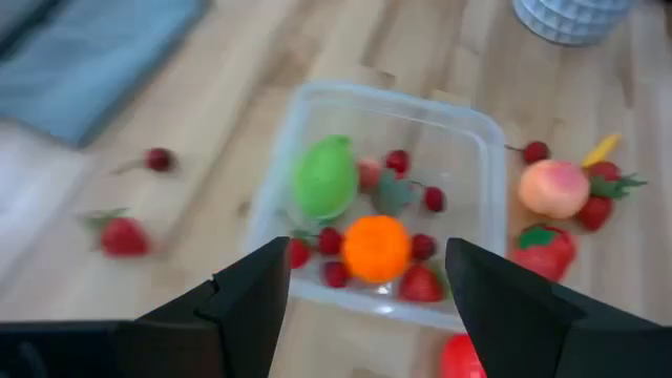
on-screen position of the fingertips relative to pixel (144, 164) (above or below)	below
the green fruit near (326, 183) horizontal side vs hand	left
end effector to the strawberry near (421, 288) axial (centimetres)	11.8
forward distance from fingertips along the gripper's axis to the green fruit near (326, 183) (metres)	0.152
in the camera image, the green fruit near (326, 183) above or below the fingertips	above
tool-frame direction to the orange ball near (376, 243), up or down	down
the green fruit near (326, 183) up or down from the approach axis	down
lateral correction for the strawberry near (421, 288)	right
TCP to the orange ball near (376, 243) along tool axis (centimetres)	12.9
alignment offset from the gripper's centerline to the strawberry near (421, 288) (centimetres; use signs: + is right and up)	(+5.1, -9.7)
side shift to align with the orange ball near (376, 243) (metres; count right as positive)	+0.017
